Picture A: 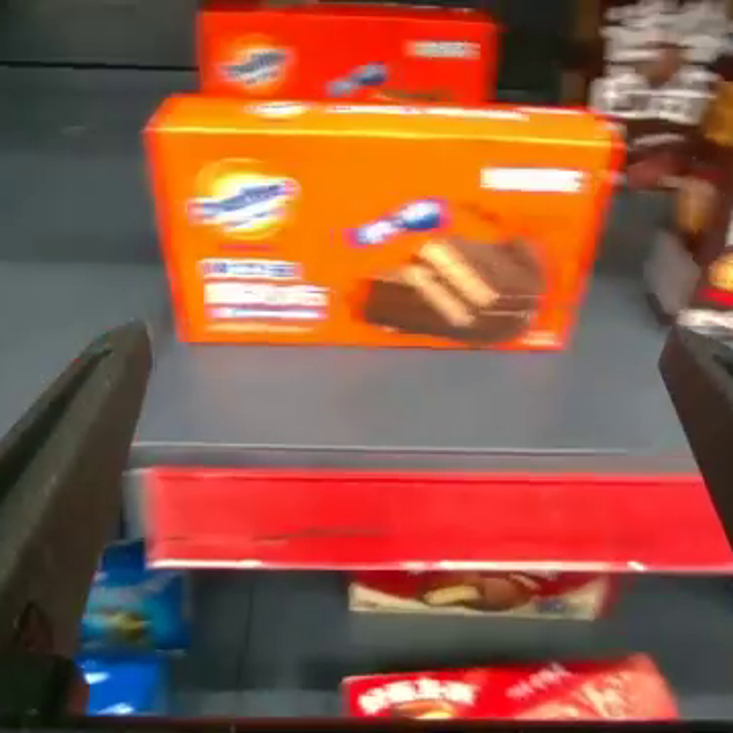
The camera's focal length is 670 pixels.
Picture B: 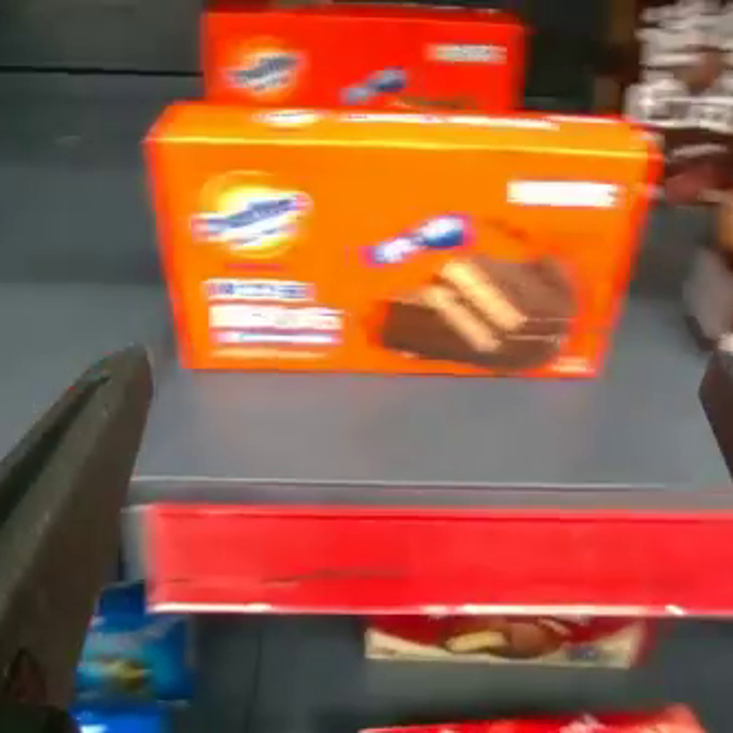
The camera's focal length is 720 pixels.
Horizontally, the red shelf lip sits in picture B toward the left.
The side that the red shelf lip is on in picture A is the left.
